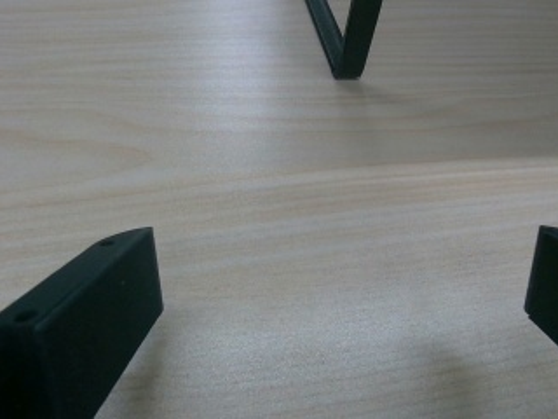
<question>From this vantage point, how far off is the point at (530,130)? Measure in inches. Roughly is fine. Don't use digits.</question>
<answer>eight inches</answer>
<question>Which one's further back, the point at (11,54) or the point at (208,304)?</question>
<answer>the point at (11,54)</answer>
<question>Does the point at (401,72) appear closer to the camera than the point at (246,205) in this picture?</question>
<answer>no</answer>
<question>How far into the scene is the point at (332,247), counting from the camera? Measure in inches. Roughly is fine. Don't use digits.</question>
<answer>six inches</answer>
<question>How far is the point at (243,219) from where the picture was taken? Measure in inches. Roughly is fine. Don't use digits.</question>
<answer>six inches</answer>
